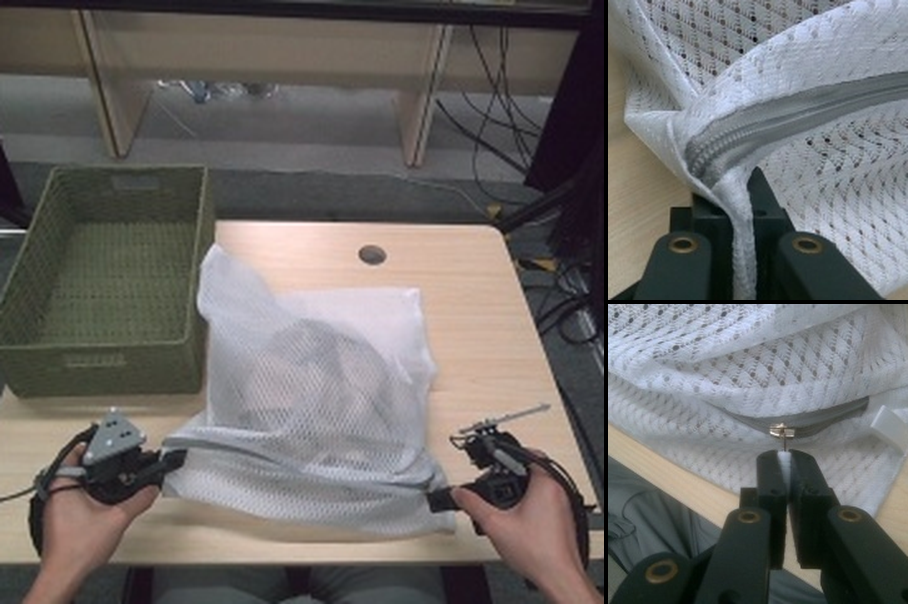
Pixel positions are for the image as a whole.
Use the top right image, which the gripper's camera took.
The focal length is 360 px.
What's the range from the camera to the spot at pixel (749, 281)? In centimeters, please. Just the number. 8.2
What's the range from the camera to the spot at pixel (699, 141)? In centimeters, please. Just the number. 8.9
What's the range from the camera to the spot at pixel (724, 46)? In centimeters, please. Just the number. 19.4
What's the range from the camera to the spot at pixel (731, 210)? In centimeters, please. Just the number. 8.4
What's the range from the camera to the spot at pixel (626, 263)? In centimeters, please. Just the number. 14.8
What's the range from the camera to the spot at pixel (776, 268)? In centimeters, please. Just the number. 7.1
I want to know how far the spot at pixel (673, 255) is from the camera. In centimeters, please. Just the number. 6.5
Estimate the true distance between the spot at pixel (699, 141) and the spot at pixel (731, 210). In centimeters, please. Just the number. 1.9
